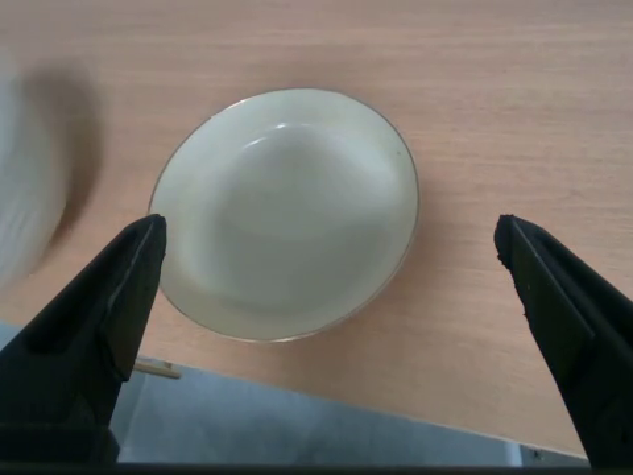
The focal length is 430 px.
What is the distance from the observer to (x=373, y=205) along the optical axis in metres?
0.237

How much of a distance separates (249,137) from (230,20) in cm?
12.3

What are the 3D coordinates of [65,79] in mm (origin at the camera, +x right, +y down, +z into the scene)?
(-210, -132, 351)

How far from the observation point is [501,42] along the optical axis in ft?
0.865

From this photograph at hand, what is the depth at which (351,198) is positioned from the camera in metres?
0.245

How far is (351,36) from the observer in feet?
0.960

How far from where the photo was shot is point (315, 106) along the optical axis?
10.00 inches

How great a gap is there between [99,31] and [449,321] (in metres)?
0.361

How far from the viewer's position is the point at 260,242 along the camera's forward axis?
0.247 meters

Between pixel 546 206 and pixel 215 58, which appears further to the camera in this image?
pixel 215 58

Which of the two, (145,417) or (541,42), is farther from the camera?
(145,417)

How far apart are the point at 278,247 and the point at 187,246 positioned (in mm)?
52

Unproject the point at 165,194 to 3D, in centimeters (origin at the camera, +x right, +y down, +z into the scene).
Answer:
(-8.7, -2.5, 24.5)

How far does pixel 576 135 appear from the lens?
0.761 feet

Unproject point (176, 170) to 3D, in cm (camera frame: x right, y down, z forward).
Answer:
(-8.2, -3.9, 25.0)

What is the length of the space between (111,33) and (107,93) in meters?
0.062

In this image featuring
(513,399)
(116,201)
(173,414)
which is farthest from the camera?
(173,414)

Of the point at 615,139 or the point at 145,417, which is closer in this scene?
the point at 615,139

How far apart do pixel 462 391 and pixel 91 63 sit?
362 millimetres

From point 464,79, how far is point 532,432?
7.56 inches

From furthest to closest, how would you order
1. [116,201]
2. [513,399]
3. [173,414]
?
1. [173,414]
2. [116,201]
3. [513,399]

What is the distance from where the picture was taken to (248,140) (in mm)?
267

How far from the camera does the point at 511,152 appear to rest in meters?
0.236
